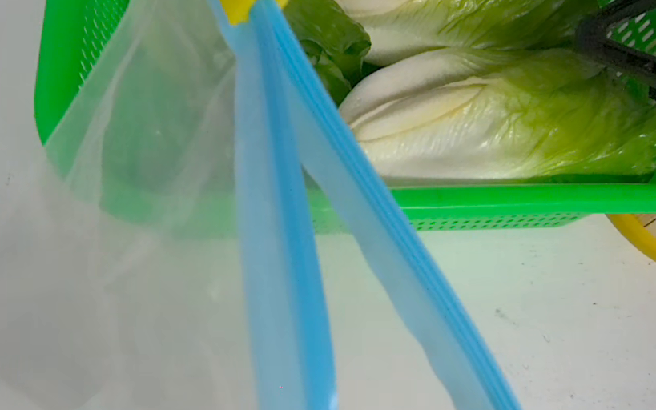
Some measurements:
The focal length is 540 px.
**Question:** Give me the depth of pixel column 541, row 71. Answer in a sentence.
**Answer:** Its depth is about 31.5 cm.

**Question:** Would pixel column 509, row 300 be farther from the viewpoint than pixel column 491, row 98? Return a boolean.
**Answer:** True

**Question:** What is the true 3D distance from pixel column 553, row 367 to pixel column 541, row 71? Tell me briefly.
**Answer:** Around 16.7 cm, point to point.

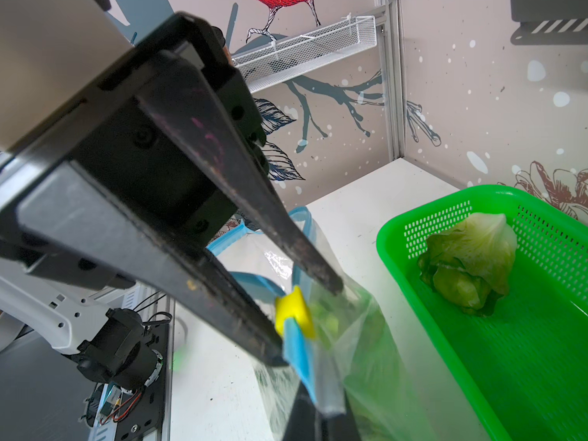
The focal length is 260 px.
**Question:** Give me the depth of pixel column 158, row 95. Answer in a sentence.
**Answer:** Its depth is about 8.5 cm.

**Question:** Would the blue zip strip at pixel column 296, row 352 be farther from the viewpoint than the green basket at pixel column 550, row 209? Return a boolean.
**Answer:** False

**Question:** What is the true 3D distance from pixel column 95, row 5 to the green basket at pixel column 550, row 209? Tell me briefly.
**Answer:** Around 52.9 cm, point to point.

